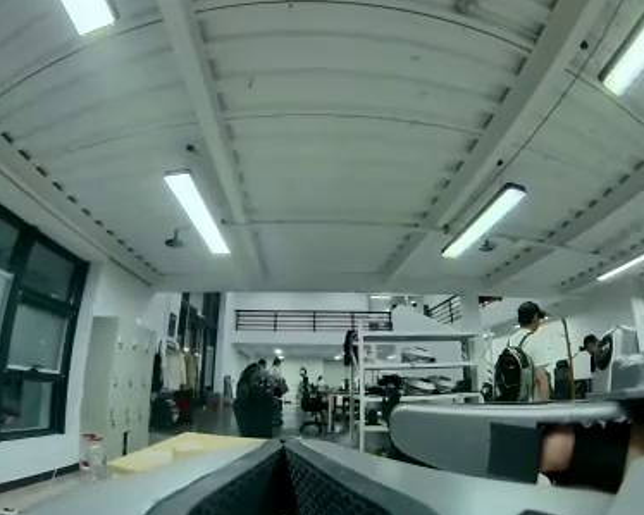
Estimate depth: the point at (260, 305). Report lengths in meters. No need to be exact.

around 5.4 m

Give me the direct distance from the point at (190, 121) to the point at (248, 200). Report lengths in meters. No need to be exact.

around 0.9 m

Need to know the nearer one: the point at (190, 121) or the point at (248, 200).

the point at (190, 121)

Can you tell if the point at (383, 240) is closer to the camera than the point at (458, 97)?

no

